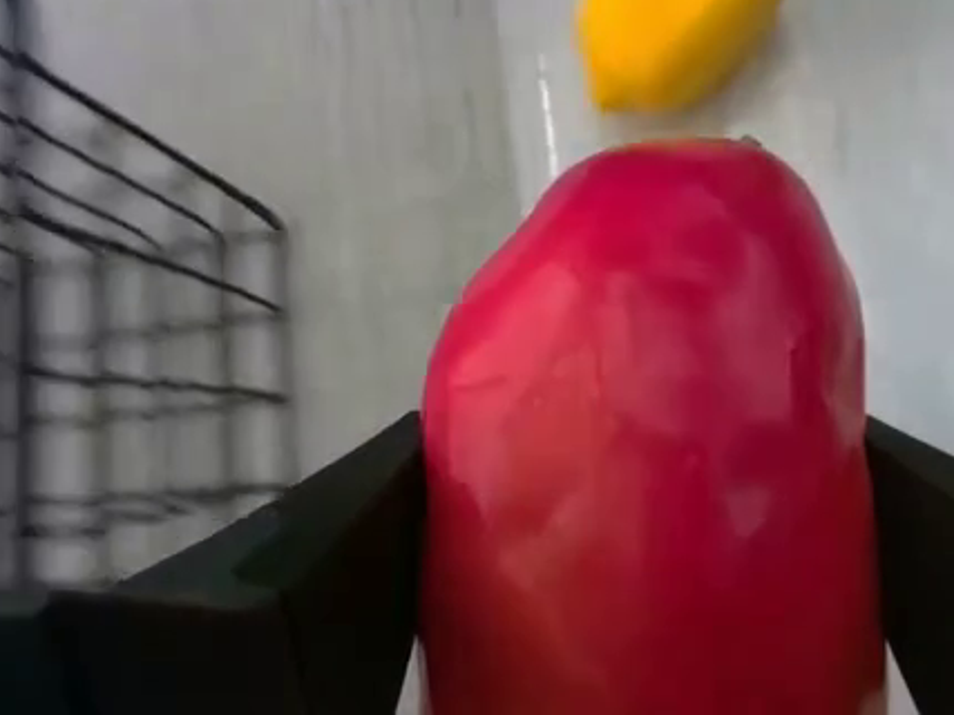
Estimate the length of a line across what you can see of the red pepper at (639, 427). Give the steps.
True span: about 5.5 cm
Edges: (423, 430), (865, 425)
Apparent span = sqrt((865 - 423)^2 + (430 - 425)^2) = 442 px
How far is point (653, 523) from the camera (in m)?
0.078
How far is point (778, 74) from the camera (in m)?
0.219
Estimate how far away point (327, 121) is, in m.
0.250
